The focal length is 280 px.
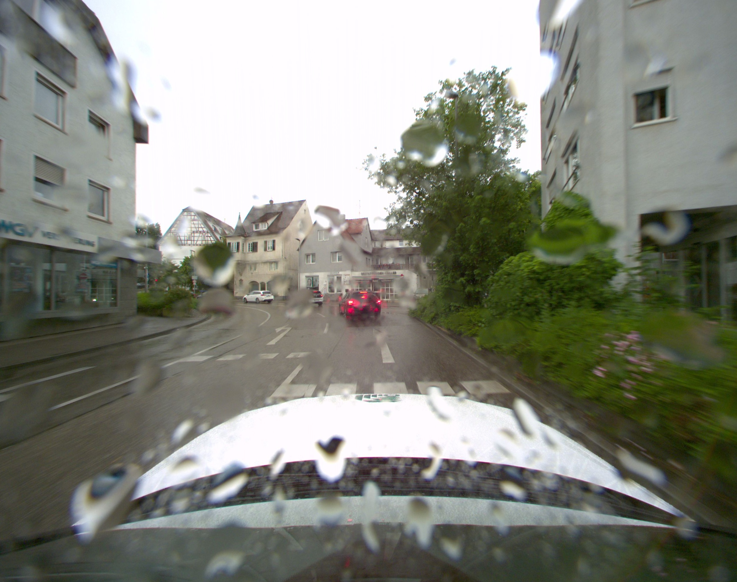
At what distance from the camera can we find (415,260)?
42.2m

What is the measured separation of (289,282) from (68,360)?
32288 millimetres

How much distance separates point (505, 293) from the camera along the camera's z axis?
5236mm

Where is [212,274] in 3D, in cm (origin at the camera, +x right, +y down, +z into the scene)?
(-2827, -261, 4846)

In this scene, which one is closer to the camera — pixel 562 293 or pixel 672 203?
pixel 562 293

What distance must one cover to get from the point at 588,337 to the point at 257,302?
108 ft

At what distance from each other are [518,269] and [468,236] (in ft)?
9.94

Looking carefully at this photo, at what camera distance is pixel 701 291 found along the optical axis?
843 centimetres

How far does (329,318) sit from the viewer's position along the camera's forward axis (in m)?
14.7

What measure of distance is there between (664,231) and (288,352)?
35.5ft

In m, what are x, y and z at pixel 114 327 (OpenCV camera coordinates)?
(-11.02, 1.60, 11.70)

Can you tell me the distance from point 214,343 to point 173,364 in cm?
234

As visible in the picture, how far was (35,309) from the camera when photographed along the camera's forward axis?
9221 millimetres

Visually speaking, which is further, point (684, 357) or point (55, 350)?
point (55, 350)

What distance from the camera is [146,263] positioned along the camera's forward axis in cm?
1417

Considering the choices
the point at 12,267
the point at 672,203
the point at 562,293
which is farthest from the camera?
the point at 12,267

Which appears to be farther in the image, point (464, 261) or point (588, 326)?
point (464, 261)

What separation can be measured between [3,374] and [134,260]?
8.03 m

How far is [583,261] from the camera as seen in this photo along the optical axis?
483cm

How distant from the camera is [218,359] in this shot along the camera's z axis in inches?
252

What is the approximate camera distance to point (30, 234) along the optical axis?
8.38m

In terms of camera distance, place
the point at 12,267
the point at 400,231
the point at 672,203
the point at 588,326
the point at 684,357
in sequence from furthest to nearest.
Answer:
the point at 400,231 > the point at 12,267 > the point at 672,203 > the point at 588,326 > the point at 684,357

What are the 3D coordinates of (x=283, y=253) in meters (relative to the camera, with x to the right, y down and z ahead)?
(-12.30, -4.79, 37.72)
